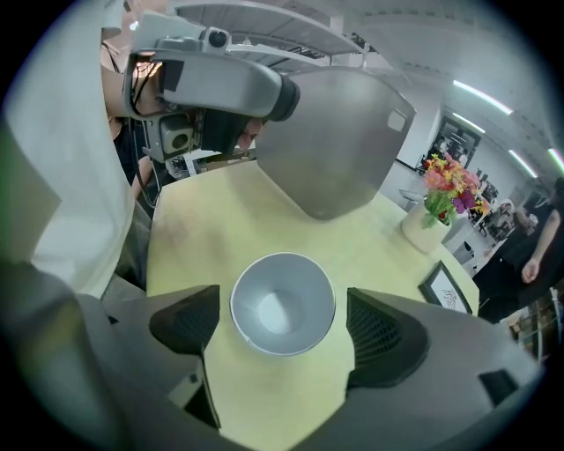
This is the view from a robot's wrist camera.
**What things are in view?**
A pale yellow table holds a round whitish container, a large grey bin-like object, a vase of flowers and a dark-framed item, with gripper jaws in front and people in the background.

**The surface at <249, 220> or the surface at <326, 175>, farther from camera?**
the surface at <249, 220>

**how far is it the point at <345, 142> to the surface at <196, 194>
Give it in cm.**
approx. 37.0 centimetres

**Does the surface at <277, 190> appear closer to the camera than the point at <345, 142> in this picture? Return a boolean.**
false

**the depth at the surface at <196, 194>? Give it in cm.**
approx. 33.1 centimetres

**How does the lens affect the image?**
Fisheye distortion with dark corners

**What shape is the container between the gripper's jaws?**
Round, with an open top

